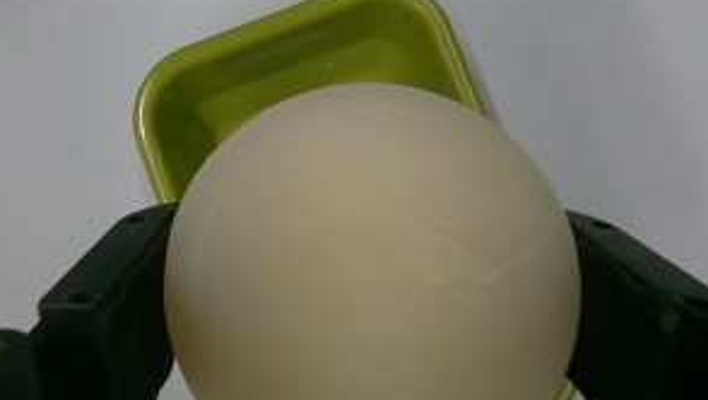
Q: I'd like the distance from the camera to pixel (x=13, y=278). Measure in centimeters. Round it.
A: 17 centimeters
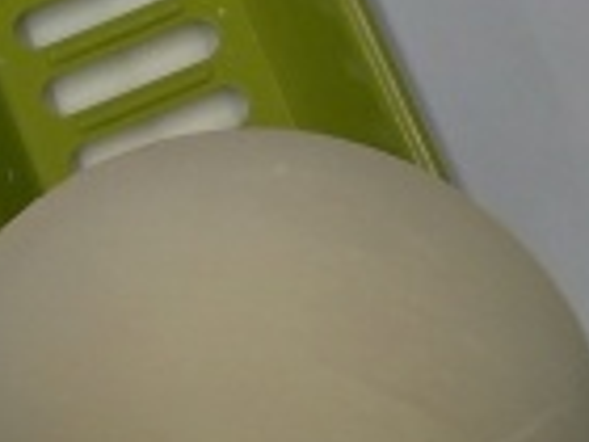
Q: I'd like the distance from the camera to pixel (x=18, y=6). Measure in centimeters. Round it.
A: 21 centimeters
